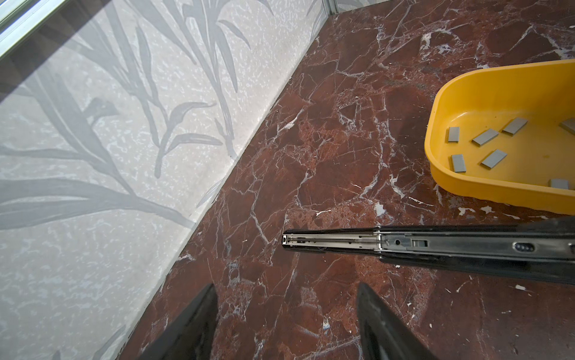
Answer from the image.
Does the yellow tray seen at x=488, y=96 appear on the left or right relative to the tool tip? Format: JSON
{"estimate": "right"}
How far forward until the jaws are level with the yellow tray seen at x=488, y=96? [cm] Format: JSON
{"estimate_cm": 24.4}
